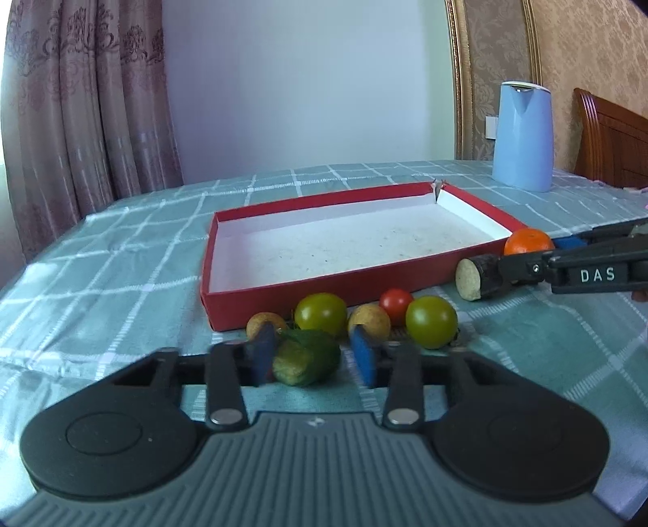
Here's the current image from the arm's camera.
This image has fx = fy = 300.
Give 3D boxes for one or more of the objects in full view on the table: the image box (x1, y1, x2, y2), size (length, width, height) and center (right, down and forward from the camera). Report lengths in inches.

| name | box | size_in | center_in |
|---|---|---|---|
| dark green vegetable | [273, 330, 341, 386] | [1.5, 0.9, 1.2] | [-0.3, 2.3, 6.5] |

